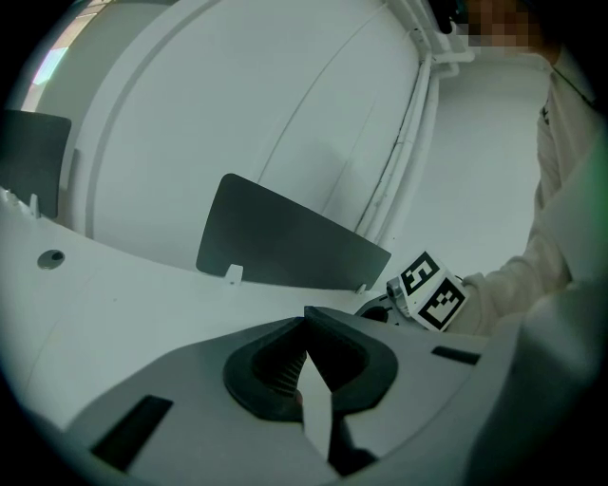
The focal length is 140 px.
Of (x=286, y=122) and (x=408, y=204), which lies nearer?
(x=286, y=122)

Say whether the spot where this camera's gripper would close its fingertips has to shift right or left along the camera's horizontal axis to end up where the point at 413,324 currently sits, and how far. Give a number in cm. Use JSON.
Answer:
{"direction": "right", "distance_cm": 13.3}

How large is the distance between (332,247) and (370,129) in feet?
1.813

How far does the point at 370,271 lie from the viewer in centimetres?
65.7

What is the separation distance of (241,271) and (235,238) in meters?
0.088

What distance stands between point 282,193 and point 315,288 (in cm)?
35.5

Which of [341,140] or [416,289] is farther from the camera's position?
[341,140]

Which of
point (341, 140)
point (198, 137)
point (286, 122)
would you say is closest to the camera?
point (198, 137)

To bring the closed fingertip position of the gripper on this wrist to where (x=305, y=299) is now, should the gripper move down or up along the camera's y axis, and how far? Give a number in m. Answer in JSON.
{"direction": "down", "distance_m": 0.133}

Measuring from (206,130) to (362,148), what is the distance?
56.6 cm

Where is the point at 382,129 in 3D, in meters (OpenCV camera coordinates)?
(0.370, -0.532, 0.534)

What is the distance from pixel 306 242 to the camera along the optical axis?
1.323 feet

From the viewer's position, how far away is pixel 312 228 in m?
0.391

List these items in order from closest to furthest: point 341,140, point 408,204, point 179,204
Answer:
point 179,204, point 341,140, point 408,204

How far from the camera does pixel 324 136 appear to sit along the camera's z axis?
1.400ft

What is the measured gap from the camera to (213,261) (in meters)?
0.297

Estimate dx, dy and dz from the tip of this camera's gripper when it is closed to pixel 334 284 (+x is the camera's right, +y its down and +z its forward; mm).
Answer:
(112, 125, 448)

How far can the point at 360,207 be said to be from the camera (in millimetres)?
644

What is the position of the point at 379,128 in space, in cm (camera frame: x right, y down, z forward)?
(34.9, -52.6, 52.5)

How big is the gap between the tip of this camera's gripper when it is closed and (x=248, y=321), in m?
0.226

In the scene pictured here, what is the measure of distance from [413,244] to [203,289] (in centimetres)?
94.1

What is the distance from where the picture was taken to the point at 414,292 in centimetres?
14.7

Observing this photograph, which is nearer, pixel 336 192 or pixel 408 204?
pixel 336 192

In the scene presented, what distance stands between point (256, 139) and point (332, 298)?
1.913 ft

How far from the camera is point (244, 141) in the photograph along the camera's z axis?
12.87 inches

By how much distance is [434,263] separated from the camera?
14.2 centimetres

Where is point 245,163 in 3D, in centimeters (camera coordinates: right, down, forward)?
(-16.5, -21.3, 35.2)
